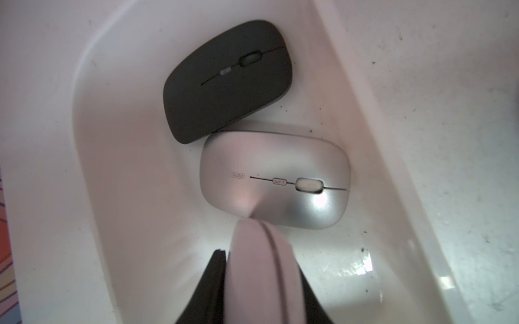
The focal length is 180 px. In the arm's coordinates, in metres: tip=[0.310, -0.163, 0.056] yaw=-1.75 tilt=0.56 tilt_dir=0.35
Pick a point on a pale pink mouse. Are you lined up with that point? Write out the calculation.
Pale pink mouse: pixel (253, 275)
Where the gripper would land: (260, 261)
Offset right in the image ≈ 0.004 m
Offset up in the image ≈ 0.007 m (as if seen from straight overhead; perspective puts the point's pixel below the landing spot)
Image right, in the arm's axes = (cos(yaw), sin(yaw)) = (cos(-1.75), sin(-1.75)) = (-0.178, -0.984)
Image up, in the arm's axes = (-sin(yaw), cos(yaw)) = (0.984, -0.178)
Move = offset right × image right + offset up × image up = 0.004 × (-0.178, -0.984) + 0.007 × (0.984, -0.178) = (0.006, -0.005) m
New position = tip + move = (0.310, -0.163) + (0.006, -0.005) = (0.316, -0.168) m
Length of the move = √(0.006² + (-0.005)²) = 0.008 m
Lined up (within 0.02 m)? 0.008 < 0.02, so yes
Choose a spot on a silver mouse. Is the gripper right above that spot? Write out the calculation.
Silver mouse: pixel (275, 179)
Where the gripper would land: (260, 261)
Offset right in the image ≈ 0.003 m
Offset up in the image ≈ 0.038 m
Image right, in the arm's axes = (cos(yaw), sin(yaw)) = (cos(-1.75), sin(-1.75)) = (-0.178, -0.984)
Image up, in the arm's axes = (-sin(yaw), cos(yaw)) = (0.984, -0.178)
Move = offset right × image right + offset up × image up = 0.003 × (-0.178, -0.984) + 0.038 × (0.984, -0.178) = (0.037, -0.010) m
New position = tip + move = (0.310, -0.163) + (0.037, -0.010) = (0.347, -0.173) m
Length of the move = √(0.037² + (-0.010)²) = 0.038 m
Lined up (within 0.02 m)? 0.038 ≥ 0.02, so no
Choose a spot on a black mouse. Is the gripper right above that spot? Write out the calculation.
Black mouse: pixel (227, 81)
Where the gripper would land: (260, 261)
Offset right in the image ≈ -0.031 m
Offset up in the image ≈ 0.101 m
Image right, in the arm's axes = (cos(yaw), sin(yaw)) = (cos(-1.75), sin(-1.75)) = (-0.178, -0.984)
Image up, in the arm's axes = (-sin(yaw), cos(yaw)) = (0.984, -0.178)
Move = offset right × image right + offset up × image up = -0.031 × (-0.178, -0.984) + 0.101 × (0.984, -0.178) = (0.105, 0.013) m
New position = tip + move = (0.310, -0.163) + (0.105, 0.013) = (0.415, -0.150) m
Length of the move = √(0.105² + 0.013²) = 0.106 m
Lined up (within 0.02 m)? 0.106 ≥ 0.02, so no
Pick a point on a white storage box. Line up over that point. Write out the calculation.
White storage box: pixel (92, 117)
Where the gripper would land: (260, 261)
Offset right in the image ≈ -0.120 m
Offset up in the image ≈ 0.078 m
Image right, in the arm's axes = (cos(yaw), sin(yaw)) = (cos(-1.75), sin(-1.75)) = (-0.178, -0.984)
Image up, in the arm's axes = (-sin(yaw), cos(yaw)) = (0.984, -0.178)
Move = offset right × image right + offset up × image up = -0.120 × (-0.178, -0.984) + 0.078 × (0.984, -0.178) = (0.098, 0.104) m
New position = tip + move = (0.310, -0.163) + (0.098, 0.104) = (0.408, -0.059) m
Length of the move = √(0.098² + 0.104²) = 0.143 m
Already lined up (within 0.02 m)? 0.143 ≥ 0.02, so no
